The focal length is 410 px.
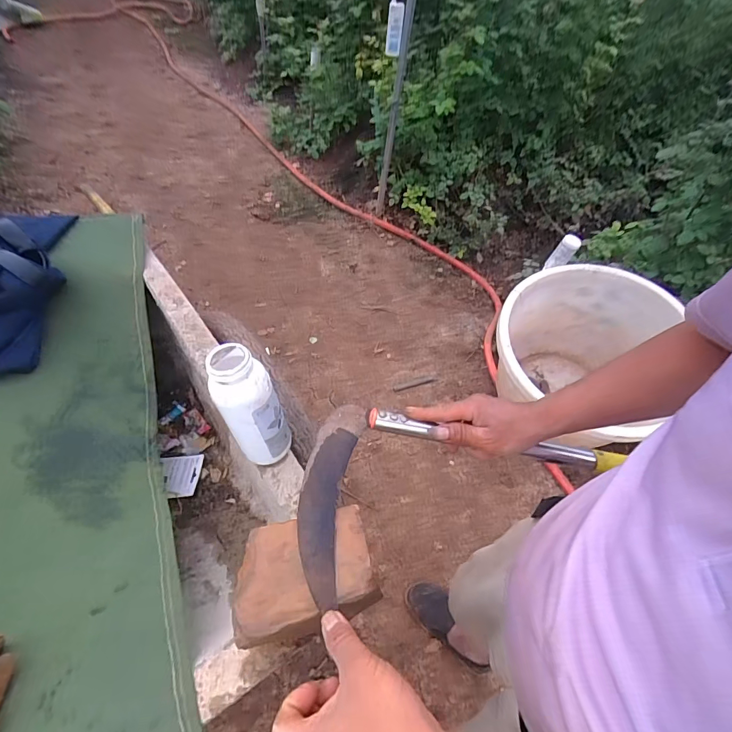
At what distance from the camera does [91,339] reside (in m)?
0.852

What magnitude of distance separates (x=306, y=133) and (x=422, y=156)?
0.996 metres

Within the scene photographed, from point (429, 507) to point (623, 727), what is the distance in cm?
107.0

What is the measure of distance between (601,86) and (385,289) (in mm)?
1467

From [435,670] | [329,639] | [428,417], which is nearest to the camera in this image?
[329,639]

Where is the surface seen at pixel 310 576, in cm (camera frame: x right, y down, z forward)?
(-4.9, 18.8, 36.5)

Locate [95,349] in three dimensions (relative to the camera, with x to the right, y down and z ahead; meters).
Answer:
(-0.561, -0.034, 0.847)

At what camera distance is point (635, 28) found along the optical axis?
1779 millimetres

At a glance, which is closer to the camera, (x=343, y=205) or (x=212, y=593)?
(x=212, y=593)

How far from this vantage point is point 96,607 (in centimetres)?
48.1

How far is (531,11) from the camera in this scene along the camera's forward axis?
5.024 ft

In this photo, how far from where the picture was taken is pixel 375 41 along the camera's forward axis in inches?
72.26

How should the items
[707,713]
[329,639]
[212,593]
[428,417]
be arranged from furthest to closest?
1. [212,593]
2. [428,417]
3. [329,639]
4. [707,713]

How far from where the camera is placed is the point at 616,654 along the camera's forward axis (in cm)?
24.9

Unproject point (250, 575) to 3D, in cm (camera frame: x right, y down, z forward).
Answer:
(-10.7, 19.6, 38.1)

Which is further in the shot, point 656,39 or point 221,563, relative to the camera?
point 656,39

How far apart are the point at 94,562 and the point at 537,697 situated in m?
0.566

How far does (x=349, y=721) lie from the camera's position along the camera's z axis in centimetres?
27.7

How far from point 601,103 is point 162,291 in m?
2.336

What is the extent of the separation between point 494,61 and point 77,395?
71.69 inches

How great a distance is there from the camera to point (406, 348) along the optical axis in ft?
5.405

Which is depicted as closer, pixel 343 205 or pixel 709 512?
pixel 709 512

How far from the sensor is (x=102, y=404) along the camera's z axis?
80.5 cm
